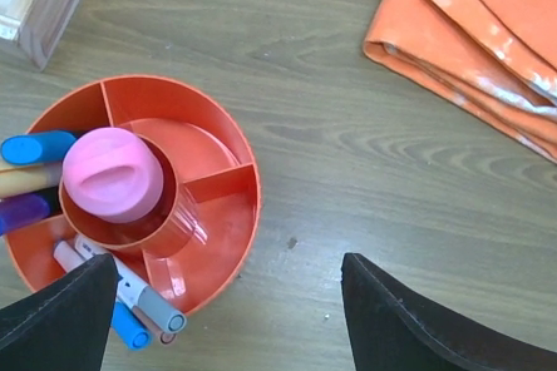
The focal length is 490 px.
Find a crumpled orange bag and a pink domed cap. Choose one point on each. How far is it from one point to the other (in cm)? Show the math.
Crumpled orange bag: pixel (519, 36), depth ~ 36.2 cm
Pink domed cap: pixel (112, 172), depth ~ 21.7 cm
Difference across the image ~ 28.4 cm
Depth difference = 36.2 - 21.7 = 14.5 cm
Straight-line distance = sqrt(difference across the image**2 + depth difference**2) = sqrt(28.4**2 + 14.5**2) = 31.9 cm
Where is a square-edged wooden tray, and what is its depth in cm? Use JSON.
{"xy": [31, 3], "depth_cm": 35.0}
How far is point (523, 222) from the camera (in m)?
0.373
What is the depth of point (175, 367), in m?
0.356
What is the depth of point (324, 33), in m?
0.401
